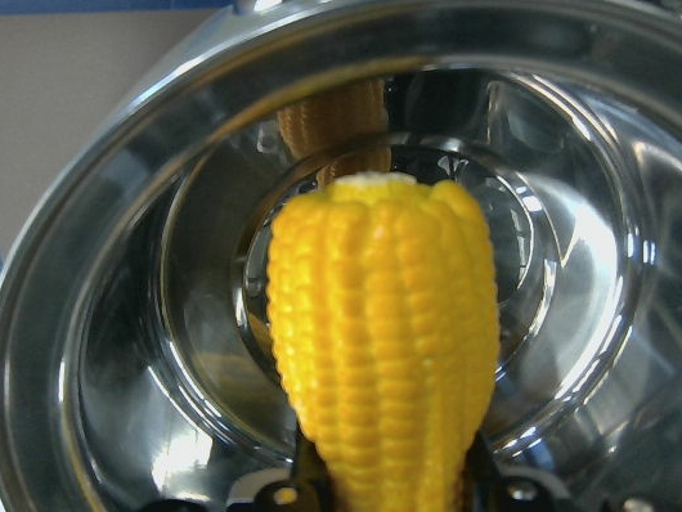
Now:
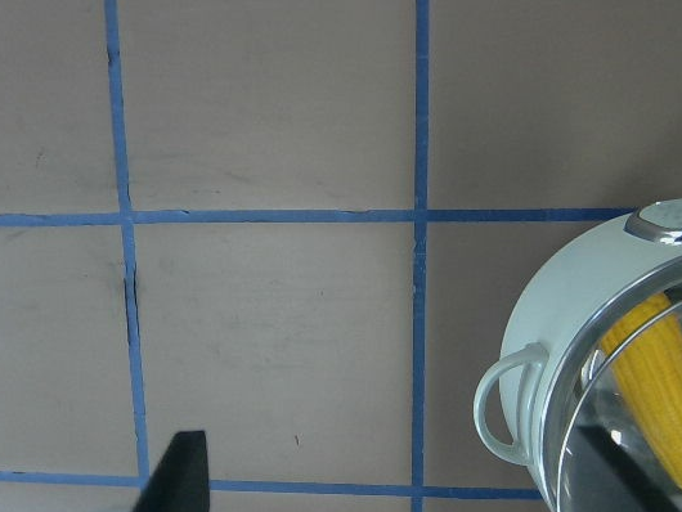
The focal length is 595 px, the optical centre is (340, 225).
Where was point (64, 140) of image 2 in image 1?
out of view
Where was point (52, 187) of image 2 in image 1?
out of view
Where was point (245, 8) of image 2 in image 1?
out of view
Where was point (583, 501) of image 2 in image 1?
on the gripper
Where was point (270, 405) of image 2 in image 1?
out of view
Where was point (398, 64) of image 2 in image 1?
out of view
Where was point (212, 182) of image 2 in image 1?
out of view
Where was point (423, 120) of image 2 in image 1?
out of view
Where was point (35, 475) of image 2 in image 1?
out of view
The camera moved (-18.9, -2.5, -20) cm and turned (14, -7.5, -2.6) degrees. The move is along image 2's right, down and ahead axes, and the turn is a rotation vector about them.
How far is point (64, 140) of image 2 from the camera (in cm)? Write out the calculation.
In image 1: out of view, so can't triangulate
Depth by eye ≈ 47.9 cm
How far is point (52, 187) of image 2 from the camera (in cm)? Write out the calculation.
In image 1: out of view, so can't triangulate
Depth by eye ≈ 48.7 cm
